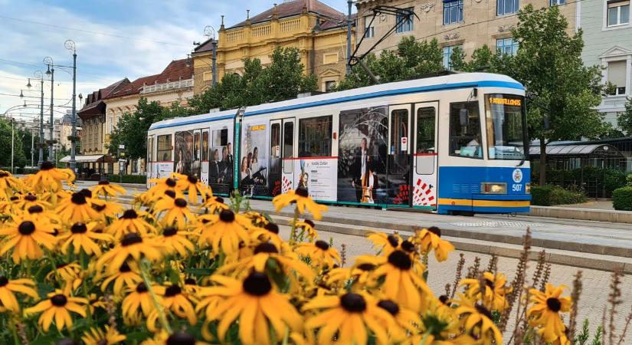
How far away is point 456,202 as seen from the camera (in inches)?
580

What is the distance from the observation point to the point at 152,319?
1.56 meters

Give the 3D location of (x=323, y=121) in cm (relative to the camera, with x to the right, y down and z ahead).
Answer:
(24, -162, 1820)

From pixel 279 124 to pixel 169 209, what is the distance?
58.5 feet

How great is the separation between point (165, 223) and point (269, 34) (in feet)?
170

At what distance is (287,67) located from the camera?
3769 cm

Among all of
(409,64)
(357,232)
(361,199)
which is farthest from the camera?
(409,64)

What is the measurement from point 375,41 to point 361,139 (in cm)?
2903

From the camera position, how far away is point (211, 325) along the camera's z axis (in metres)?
1.53

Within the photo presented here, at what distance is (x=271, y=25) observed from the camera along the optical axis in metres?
52.0

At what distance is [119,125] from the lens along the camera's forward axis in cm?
5528

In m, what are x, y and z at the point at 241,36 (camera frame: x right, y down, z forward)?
(-7.15, -13.09, 55.19)

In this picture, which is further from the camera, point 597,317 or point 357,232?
point 357,232

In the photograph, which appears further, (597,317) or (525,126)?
(525,126)

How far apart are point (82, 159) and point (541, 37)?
65234 millimetres

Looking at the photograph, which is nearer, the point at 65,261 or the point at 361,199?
the point at 65,261

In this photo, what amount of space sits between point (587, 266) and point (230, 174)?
16.0 metres

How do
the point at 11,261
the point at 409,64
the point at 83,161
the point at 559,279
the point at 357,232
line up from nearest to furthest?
1. the point at 11,261
2. the point at 559,279
3. the point at 357,232
4. the point at 409,64
5. the point at 83,161

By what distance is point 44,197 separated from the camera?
3166 mm

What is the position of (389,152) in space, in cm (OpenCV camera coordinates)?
(206, -55, 1603)

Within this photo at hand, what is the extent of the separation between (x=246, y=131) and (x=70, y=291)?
65.1 ft

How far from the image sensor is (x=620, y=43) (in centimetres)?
3198

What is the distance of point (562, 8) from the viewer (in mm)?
33906
